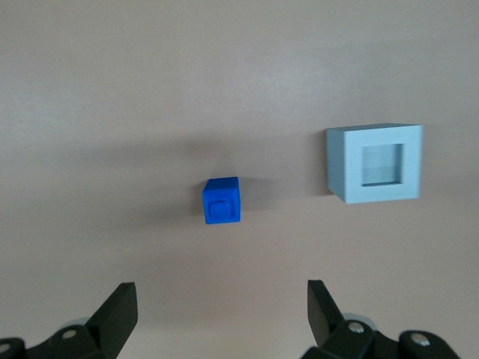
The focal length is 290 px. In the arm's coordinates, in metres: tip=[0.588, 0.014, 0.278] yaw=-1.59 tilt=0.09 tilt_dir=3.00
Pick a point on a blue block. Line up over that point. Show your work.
Blue block: pixel (373, 158)
Where the gripper would land: (239, 174)
Error right in the picture ≈ 0.168 m
Error up in the picture ≈ 0.030 m
Picture right, in the arm's axes = (cos(yaw), sin(yaw)) = (cos(-1.59), sin(-1.59)) = (-0.019, -1.000)
Picture up, in the arm's axes = (-sin(yaw), cos(yaw)) = (1.000, -0.019)
Move = error right × picture right + error up × picture up = 0.168 × (-0.019, -1.000) + 0.030 × (1.000, -0.019) = (0.027, -0.169) m
Target = tip + move = (0.588, 0.014) + (0.027, -0.169) = (0.615, -0.155) m
Distance to move = √(0.027² + (-0.169)²) = 0.171 m
Lined up to begin with (within 0.02 m)? 0.171 ≥ 0.02, so no
